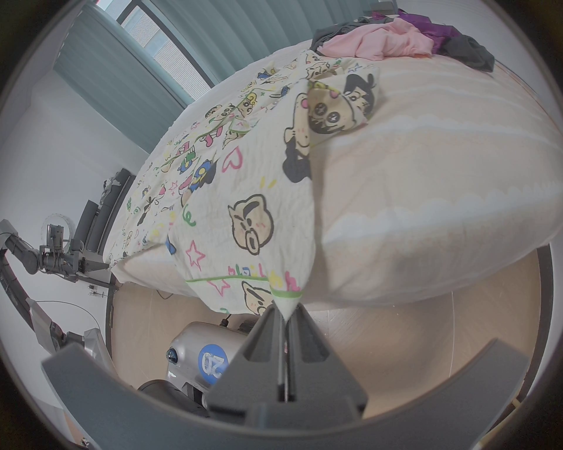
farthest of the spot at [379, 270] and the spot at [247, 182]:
spot at [247, 182]
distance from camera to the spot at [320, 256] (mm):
91
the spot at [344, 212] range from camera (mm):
87
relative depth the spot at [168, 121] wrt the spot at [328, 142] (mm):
1324
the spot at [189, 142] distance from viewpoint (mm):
293
